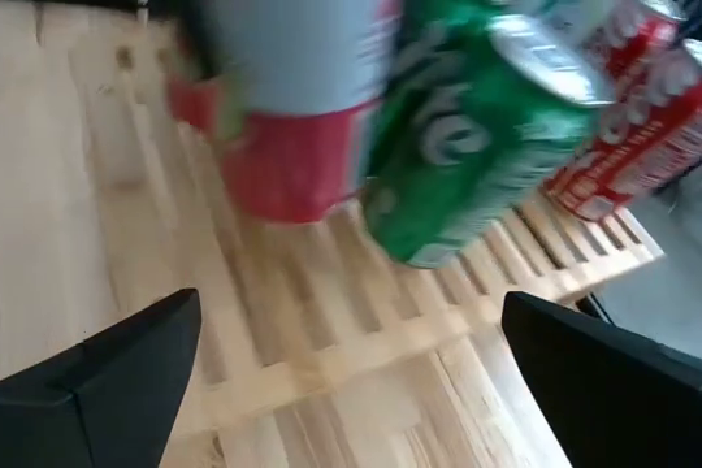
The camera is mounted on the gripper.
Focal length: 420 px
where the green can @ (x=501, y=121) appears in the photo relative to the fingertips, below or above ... above
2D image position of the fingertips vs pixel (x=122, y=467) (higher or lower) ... higher
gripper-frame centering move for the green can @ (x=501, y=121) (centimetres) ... 5.8 right; 4.0 up
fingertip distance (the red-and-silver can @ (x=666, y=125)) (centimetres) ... 25.9
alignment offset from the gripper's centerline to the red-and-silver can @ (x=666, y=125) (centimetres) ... 19.8 right; 2.8 up
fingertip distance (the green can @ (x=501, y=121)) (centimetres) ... 9.9
